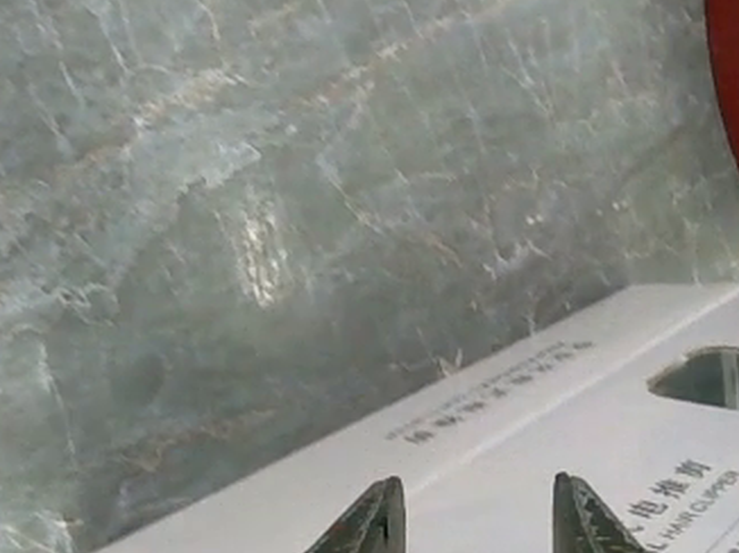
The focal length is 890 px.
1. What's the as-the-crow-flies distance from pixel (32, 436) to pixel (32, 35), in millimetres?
96 millimetres
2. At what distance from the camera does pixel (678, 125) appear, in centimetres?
42.5 centimetres
